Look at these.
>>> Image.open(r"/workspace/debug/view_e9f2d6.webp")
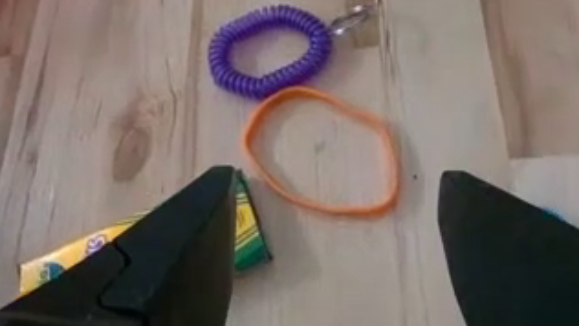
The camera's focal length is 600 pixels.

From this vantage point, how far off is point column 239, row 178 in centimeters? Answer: 23.8 centimetres
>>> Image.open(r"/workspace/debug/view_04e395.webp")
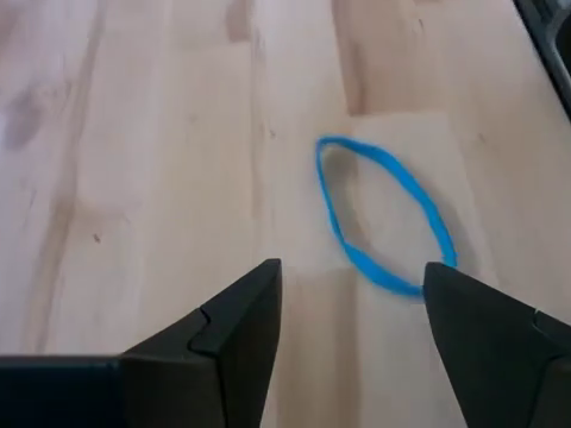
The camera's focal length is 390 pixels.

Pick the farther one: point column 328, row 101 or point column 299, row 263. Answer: Point column 328, row 101
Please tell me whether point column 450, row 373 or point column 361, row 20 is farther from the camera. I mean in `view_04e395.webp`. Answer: Point column 361, row 20
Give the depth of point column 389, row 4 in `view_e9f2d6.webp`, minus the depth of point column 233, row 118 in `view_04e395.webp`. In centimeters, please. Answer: 7.9 centimetres
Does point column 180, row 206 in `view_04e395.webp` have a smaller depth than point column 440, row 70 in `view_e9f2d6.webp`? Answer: Yep
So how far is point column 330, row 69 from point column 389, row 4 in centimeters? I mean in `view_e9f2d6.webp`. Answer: 4.0 centimetres
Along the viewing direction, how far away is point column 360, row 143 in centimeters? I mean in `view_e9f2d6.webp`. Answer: 23.9 centimetres
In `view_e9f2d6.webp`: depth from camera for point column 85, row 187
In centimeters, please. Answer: 26.0 centimetres
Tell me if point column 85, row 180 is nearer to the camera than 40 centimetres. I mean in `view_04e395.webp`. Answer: Yep
